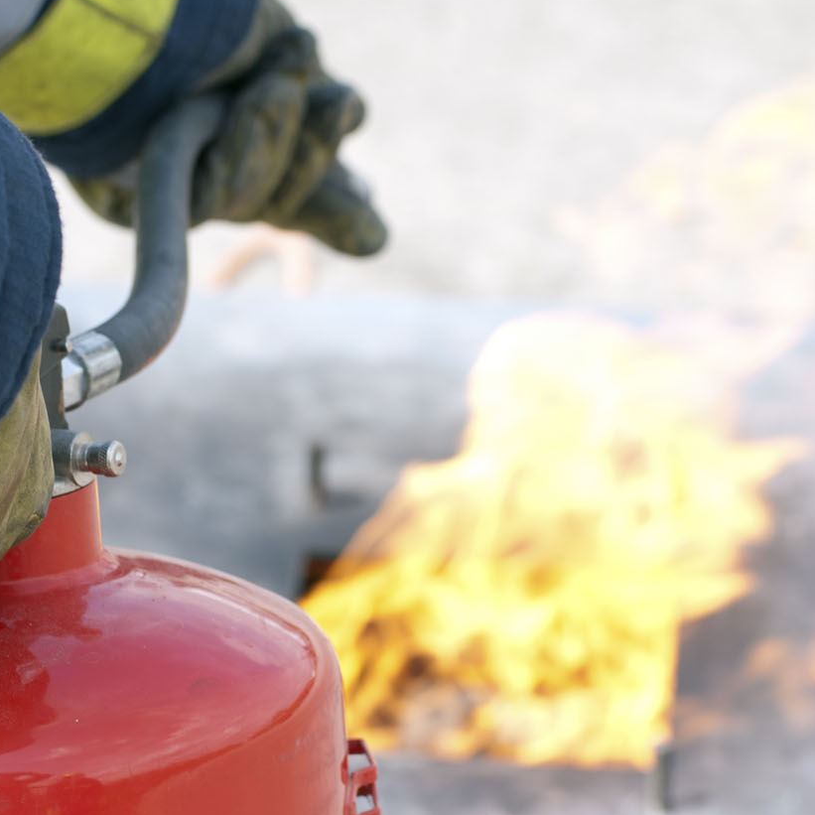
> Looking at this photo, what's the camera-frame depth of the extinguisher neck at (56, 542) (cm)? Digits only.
67.0
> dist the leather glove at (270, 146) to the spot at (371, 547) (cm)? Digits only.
44.9
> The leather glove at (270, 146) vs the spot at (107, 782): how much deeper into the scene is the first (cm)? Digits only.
23.5
